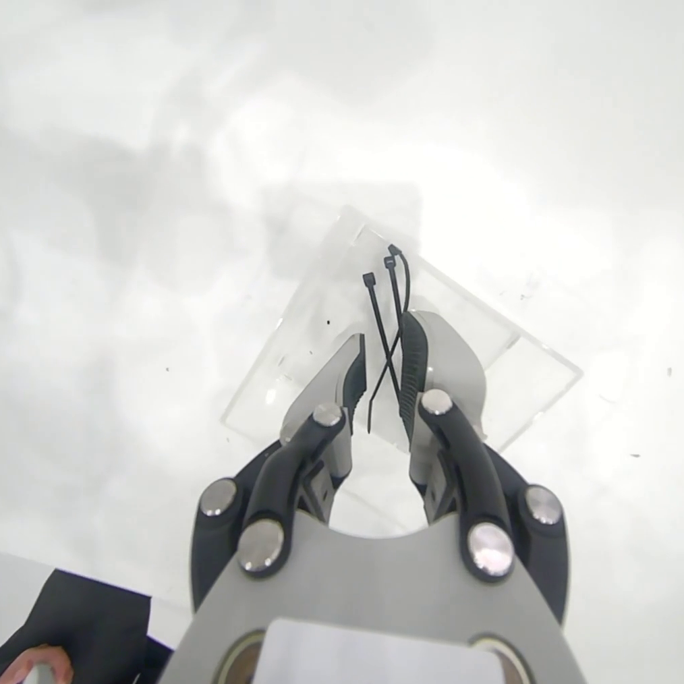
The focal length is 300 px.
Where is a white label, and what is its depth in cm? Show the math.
Location: (312, 666)
Endpoints: (258, 665), (500, 665)
Span in pixels = 500 - 258 = 242 px
Real span ≈ 3.6 cm
Depth = focal length * real span / span in pixels = 300 * 3.6 / 242 = 4.5 cm
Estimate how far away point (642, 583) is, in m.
0.178
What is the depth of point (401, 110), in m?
0.115
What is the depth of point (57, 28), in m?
0.114
